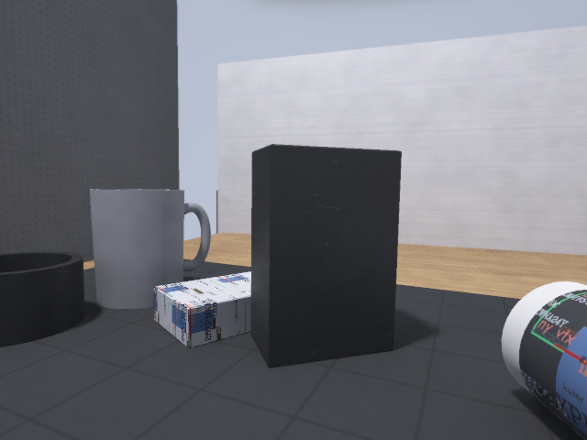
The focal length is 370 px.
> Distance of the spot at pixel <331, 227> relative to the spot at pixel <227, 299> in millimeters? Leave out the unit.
94
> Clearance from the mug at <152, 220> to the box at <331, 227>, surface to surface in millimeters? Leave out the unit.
106
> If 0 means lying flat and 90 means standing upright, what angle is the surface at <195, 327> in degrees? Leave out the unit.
90
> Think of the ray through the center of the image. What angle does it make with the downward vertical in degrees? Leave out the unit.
85
